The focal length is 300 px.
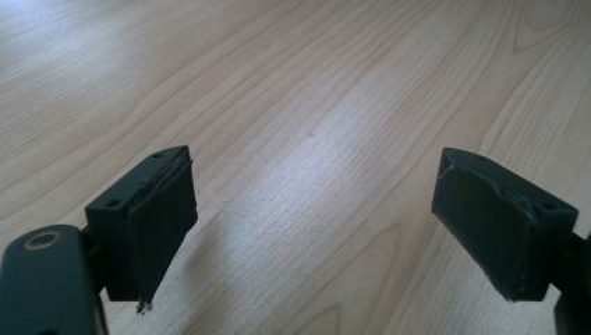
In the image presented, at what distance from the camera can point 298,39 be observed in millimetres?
173

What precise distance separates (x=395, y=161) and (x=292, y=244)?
0.06m

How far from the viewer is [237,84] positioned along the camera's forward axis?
0.15 meters

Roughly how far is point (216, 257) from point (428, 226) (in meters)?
0.08

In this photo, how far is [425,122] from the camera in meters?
0.15

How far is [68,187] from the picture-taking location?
122 mm

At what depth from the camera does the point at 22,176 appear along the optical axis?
0.12 metres

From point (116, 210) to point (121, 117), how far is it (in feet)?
0.30

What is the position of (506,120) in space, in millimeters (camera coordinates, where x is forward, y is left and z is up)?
(151, -106, 24)

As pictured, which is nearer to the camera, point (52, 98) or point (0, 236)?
point (0, 236)

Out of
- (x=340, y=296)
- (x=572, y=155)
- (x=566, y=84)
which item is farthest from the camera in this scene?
(x=566, y=84)

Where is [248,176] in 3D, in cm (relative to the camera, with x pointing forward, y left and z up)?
(12.9, 2.0, -0.4)

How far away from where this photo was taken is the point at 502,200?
71mm

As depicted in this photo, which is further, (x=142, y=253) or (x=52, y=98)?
(x=52, y=98)

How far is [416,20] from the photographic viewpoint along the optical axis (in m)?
0.19

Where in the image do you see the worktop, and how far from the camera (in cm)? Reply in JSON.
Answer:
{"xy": [307, 126], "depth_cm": 14.3}

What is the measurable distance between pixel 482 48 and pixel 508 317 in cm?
14.8

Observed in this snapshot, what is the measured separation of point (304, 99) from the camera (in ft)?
0.50
